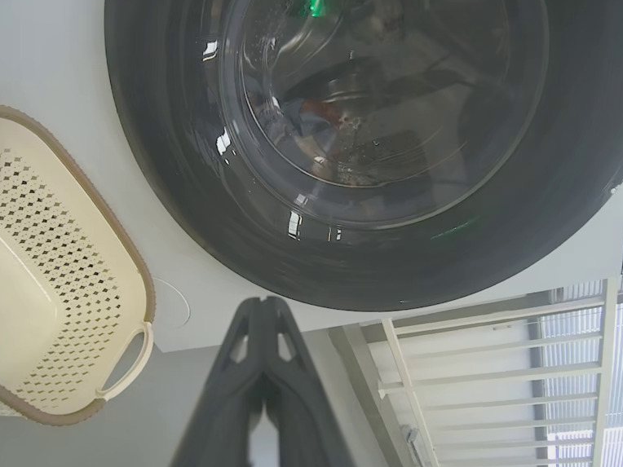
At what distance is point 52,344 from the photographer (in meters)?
0.466

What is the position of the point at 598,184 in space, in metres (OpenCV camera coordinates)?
(0.249, -0.042, 0.362)

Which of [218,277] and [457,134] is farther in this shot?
[218,277]

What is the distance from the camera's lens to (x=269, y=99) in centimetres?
42.6

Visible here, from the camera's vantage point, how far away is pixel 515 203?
1.306ft

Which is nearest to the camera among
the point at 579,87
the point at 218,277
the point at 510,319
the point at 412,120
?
the point at 579,87

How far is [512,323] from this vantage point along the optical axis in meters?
1.607

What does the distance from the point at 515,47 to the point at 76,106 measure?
0.435 metres

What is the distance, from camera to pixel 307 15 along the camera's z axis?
38.6cm

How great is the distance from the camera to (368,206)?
0.459m

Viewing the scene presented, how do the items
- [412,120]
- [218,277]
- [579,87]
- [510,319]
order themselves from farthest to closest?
[510,319] > [218,277] > [412,120] > [579,87]

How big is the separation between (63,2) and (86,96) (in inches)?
3.50

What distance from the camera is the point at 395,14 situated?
0.378 metres

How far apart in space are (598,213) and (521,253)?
95mm

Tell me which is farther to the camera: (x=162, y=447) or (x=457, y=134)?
(x=162, y=447)

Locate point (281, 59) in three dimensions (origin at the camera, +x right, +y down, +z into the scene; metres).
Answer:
(-0.030, -0.178, 0.408)

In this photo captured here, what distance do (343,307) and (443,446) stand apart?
181.1 cm

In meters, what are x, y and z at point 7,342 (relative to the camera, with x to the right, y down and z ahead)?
(-0.351, 0.128, 0.421)

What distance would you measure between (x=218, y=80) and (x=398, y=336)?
5.140ft

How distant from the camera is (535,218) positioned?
0.394 meters

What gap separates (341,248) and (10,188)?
1.260ft

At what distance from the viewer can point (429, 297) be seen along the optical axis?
0.444 m
